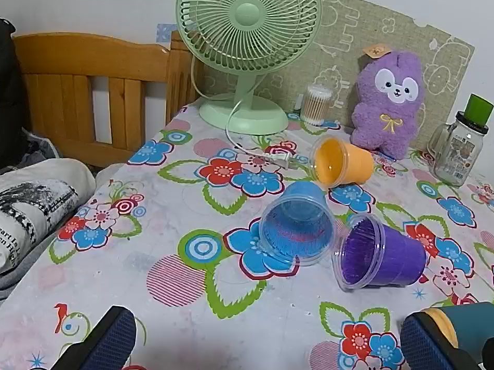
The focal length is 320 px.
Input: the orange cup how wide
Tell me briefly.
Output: 0.062m wide.
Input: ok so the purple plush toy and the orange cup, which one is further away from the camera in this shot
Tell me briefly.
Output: Looks like the purple plush toy.
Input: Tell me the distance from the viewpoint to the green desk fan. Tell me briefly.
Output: Looks like 0.375m.
